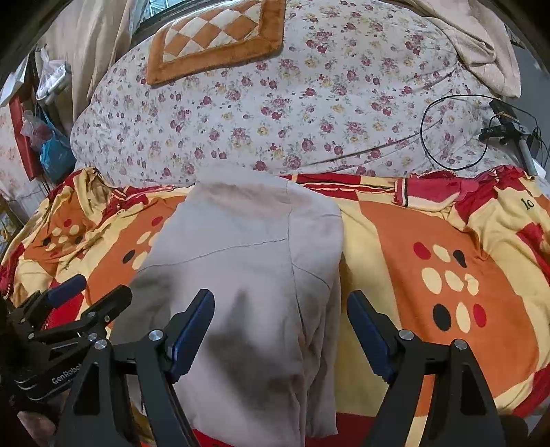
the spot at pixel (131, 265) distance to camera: 290 mm
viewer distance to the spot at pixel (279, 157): 450 mm
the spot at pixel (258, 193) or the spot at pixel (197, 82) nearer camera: the spot at pixel (258, 193)
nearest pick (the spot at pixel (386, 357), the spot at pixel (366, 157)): the spot at pixel (386, 357)
